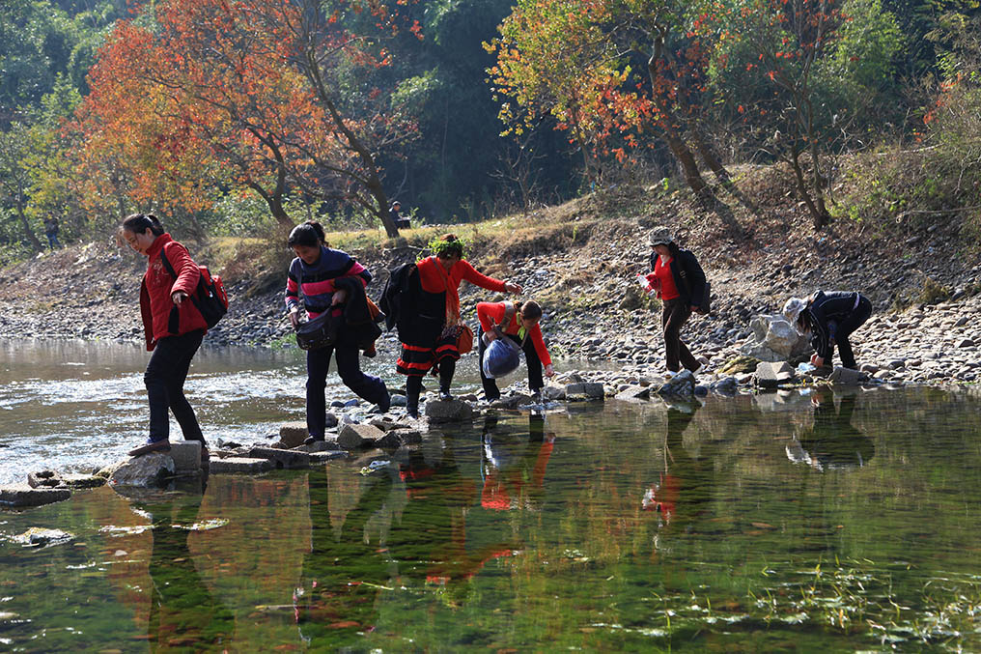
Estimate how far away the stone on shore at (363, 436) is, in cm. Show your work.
Edges: (337, 436), (383, 435)
True size: about 37.6 cm
Size in the image = sqrt((383 - 337)^2 + (436 - 435)^2) = 46 px
Focal length: about 1000 px
Depth = focal length * true size / size in the image = 1000 * 37.6 / 46 = 817.4 cm
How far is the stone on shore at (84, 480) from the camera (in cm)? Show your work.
Edges: (63, 481), (107, 481)
True size: about 29.8 cm
Size in the image = 107 - 63 = 44 px
Depth = focal length * true size / size in the image = 1000 * 29.8 / 44 = 677.3 cm
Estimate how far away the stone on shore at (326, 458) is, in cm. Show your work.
Edges: (310, 459), (348, 453)
True size: about 30.2 cm
Size in the image = sqrt((348 - 310)^2 + (459 - 453)^2) = 38 px
Depth = focal length * true size / size in the image = 1000 * 30.2 / 38 = 794.7 cm
